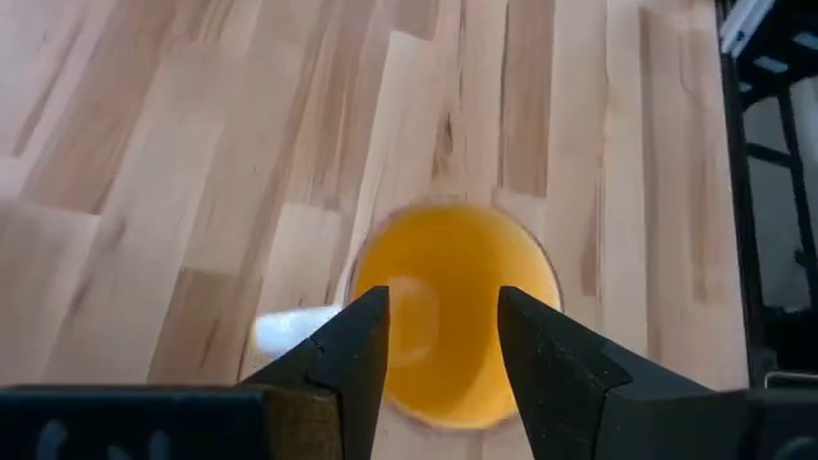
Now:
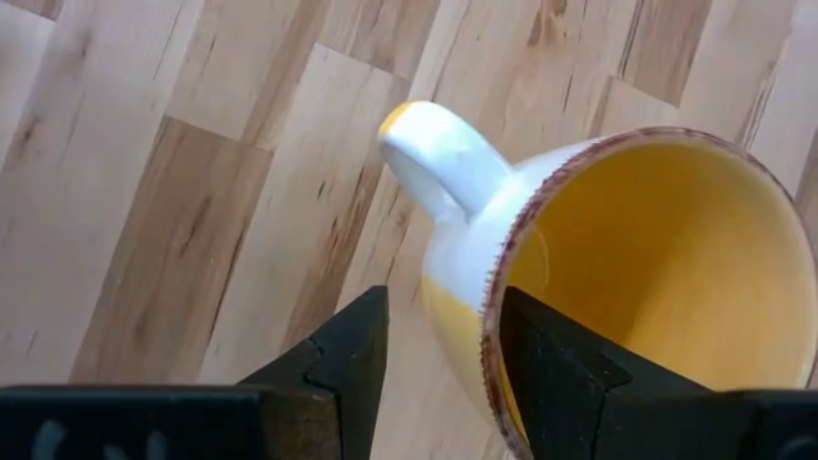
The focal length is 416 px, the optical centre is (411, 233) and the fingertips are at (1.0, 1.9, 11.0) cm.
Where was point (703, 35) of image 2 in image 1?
[549, 150]
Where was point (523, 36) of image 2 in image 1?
[427, 174]
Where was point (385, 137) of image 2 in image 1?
[340, 258]
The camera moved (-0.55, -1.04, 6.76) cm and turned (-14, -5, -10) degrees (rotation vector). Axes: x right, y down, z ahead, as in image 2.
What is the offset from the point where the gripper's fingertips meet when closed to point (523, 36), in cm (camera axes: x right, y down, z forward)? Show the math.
In image 1: (427, 174)
Lens distortion: small
Without the rotation = (427, 174) rotated by (14, 5, 10) degrees = (486, 71)
Disparity in x = 486 - 523 = -37 px
Pixels from centre = 486 - 411 = 75 px
Depth = (focal length × move right - pixels from centre × move ahead) / disparity = (416 × (-0.55) - 75 × 6.76) / (-37) = (-228.8 - 507) / (-37) = -735.8 / (-37) = 19.9 cm
Right of the camera = (x - centre x) × depth / focal length = (523 - 411) × 19.9 / 416 = 5.4 cm
Down from the camera = (y - centre y) × depth / focal length = (36 - 233) × 19.9 / 416 = -9.4 cm
From the fingertips = (right, down, depth) - fingertips = (5.4, -9.4, 19.9) - (1.0, 1.9, 11.0) = (4.4, -11.3, 8.9) cm
Between the fingers? no
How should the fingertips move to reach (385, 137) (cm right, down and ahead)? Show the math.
In image 1: (340, 258)
Lens distortion: small
Without the rotation = (340, 258) rotated by (14, 5, 10) degrees = (382, 146)
Disparity in y = 146 - 137 = 9 px, too small to triangulate
Estimated depth ≈ 10.5 cm
Right of the camera = (x - centre x) × depth / focal length = (385 - 411) × 10.5 / 416 = -0.7 cm
Down from the camera = (y - centre y) × depth / focal length = (137 - 233) × 10.5 / 416 = -2.4 cm
From the fingertips = (right, down, depth) - fingertips = (-0.7, -2.4, 10.5) - (1.0, 1.9, 11.0) = (-1.7, -4.3, -0.5) cm
Between the fingers? no
